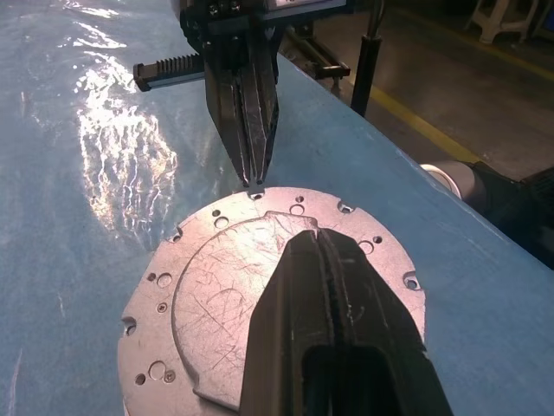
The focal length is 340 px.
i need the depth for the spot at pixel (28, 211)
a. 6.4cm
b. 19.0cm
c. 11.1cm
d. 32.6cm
b
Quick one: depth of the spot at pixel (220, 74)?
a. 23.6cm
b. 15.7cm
b
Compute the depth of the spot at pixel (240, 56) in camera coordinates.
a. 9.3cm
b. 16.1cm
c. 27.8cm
b
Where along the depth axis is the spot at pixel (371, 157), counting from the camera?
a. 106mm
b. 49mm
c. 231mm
c
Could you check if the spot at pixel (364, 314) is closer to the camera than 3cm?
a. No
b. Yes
a
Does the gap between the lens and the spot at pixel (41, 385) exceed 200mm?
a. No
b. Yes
a
